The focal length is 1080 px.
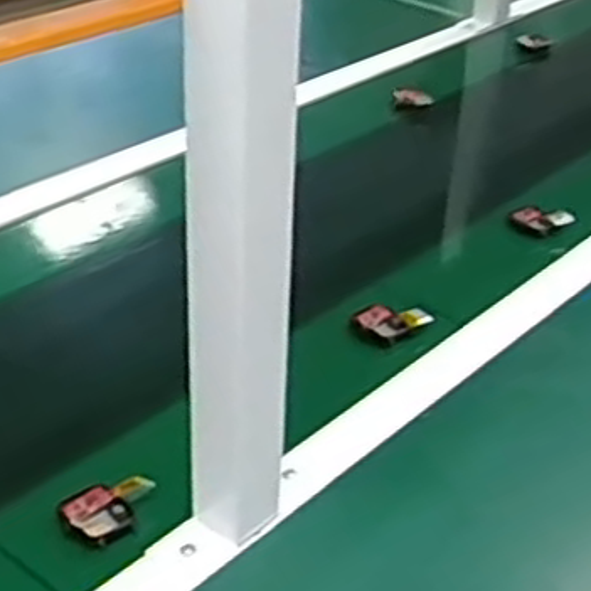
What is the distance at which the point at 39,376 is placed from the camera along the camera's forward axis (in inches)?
38.35

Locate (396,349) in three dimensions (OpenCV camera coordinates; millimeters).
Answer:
(79, 42, 838)

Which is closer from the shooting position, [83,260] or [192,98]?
[192,98]

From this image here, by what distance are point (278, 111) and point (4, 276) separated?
485 mm

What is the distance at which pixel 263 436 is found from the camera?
62.8 cm

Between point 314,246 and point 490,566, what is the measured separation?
1.106 m

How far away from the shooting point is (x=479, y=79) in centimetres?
144.6

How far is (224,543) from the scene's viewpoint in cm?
63.8

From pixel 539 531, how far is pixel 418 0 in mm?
1055

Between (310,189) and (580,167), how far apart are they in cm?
56.9

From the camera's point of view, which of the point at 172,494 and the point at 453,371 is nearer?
the point at 172,494

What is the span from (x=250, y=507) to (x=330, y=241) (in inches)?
42.87

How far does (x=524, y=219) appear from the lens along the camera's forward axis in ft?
3.236

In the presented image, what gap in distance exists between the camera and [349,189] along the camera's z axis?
1.637m

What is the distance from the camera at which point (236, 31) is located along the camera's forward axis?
1.606 feet

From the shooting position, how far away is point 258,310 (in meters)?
0.579

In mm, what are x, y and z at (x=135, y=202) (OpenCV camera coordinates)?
(-150, -87, 1018)

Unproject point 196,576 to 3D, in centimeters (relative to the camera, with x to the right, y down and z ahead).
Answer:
(-5.7, 16.2, 62.0)

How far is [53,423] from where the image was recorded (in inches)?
39.00

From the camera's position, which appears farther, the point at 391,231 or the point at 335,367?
the point at 391,231

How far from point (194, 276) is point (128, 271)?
0.376 meters

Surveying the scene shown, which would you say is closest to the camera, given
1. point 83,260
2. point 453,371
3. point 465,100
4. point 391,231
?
point 453,371

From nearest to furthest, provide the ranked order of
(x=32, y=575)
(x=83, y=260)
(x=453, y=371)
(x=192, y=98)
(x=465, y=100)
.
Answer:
(x=192, y=98)
(x=32, y=575)
(x=453, y=371)
(x=83, y=260)
(x=465, y=100)
